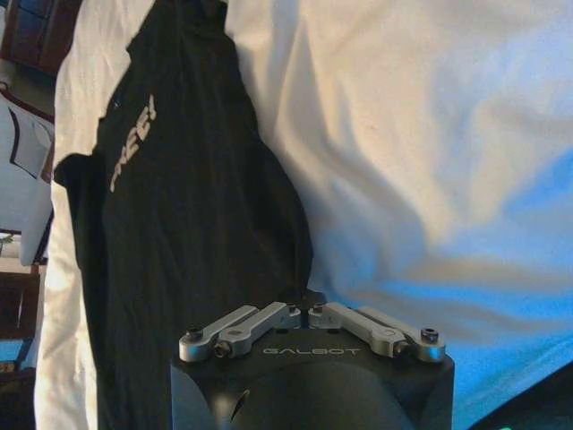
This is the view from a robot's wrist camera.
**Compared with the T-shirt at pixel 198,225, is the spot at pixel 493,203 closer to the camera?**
yep

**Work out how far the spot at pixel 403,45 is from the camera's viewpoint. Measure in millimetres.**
Somewhere near 236 millimetres.

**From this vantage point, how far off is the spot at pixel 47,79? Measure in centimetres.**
It's roughly 293.9 centimetres from the lens.

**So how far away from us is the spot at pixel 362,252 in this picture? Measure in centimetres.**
About 24.2 centimetres from the camera.

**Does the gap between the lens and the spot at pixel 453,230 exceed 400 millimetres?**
nope

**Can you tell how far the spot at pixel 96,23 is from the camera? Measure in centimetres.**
Estimated at 102.4 centimetres.

